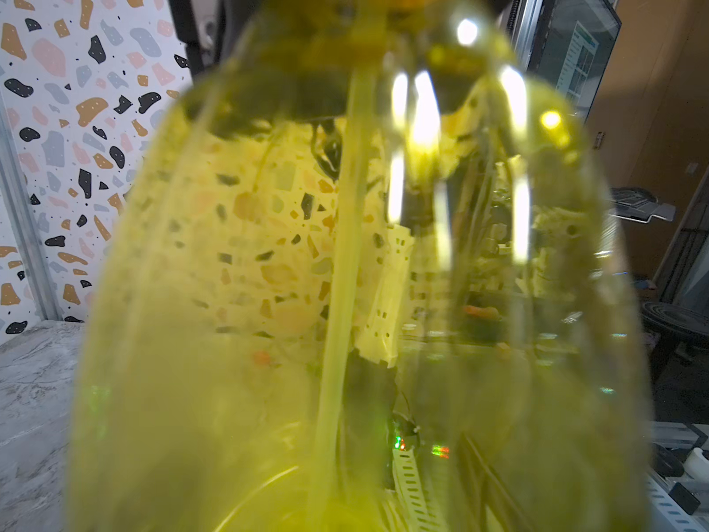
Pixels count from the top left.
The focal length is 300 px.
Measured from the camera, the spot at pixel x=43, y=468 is 0.368m away.
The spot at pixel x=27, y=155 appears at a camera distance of 0.588m.
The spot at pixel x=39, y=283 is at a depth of 0.654m.
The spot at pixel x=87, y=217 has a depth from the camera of 0.640m.
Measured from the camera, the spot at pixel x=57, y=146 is 0.589m away.
